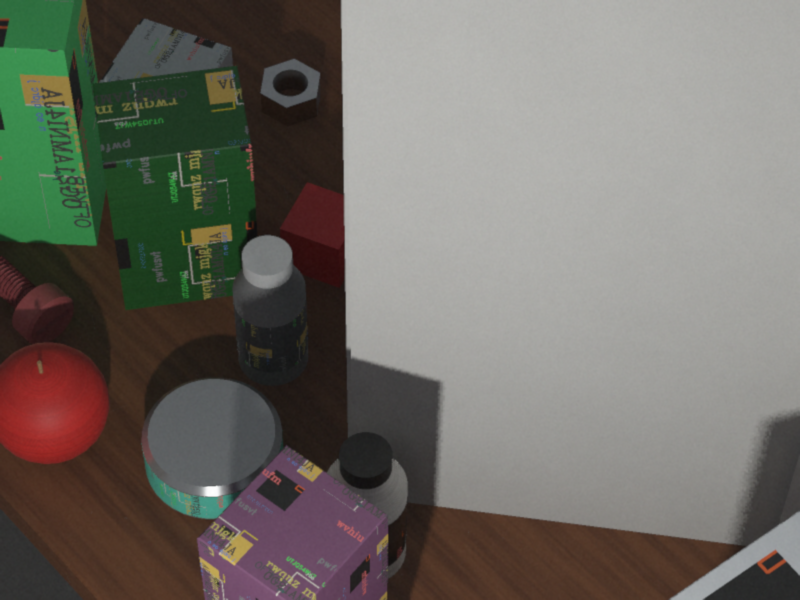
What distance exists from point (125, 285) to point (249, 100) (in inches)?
7.66

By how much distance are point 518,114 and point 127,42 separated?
0.55 meters

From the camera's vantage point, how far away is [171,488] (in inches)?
51.75

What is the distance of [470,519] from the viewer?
4.390ft

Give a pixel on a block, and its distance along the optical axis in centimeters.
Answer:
(317, 234), 141.1 centimeters

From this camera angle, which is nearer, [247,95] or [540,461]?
[540,461]

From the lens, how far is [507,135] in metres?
1.05

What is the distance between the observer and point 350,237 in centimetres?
113.5

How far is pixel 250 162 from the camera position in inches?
52.20

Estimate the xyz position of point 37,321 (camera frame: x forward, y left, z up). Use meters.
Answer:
(1.382, 0.227, -0.013)

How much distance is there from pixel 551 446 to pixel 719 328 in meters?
0.16

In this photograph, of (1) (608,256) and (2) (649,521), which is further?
(2) (649,521)

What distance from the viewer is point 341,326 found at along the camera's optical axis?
1.42 meters

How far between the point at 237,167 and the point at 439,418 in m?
0.20

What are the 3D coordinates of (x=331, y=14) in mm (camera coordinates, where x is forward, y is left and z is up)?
(1578, 49, 204)

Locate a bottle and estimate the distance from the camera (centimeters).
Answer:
(270,313), 133.1 centimeters

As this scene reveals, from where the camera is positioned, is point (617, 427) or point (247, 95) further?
point (247, 95)

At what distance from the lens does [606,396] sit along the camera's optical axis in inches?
48.05

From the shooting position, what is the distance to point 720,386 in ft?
3.93
